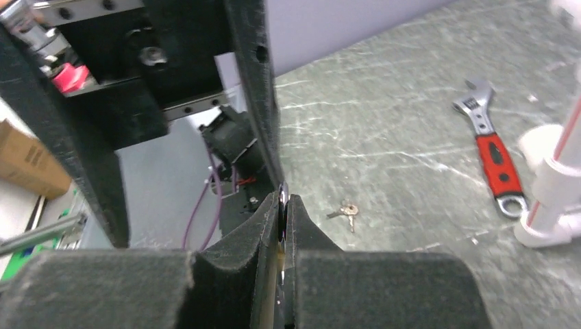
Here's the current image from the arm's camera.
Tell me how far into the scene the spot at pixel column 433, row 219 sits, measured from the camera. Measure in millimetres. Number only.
418

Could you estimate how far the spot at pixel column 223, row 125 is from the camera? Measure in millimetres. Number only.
484

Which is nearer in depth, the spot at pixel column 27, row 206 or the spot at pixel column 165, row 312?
spot at pixel column 165, row 312

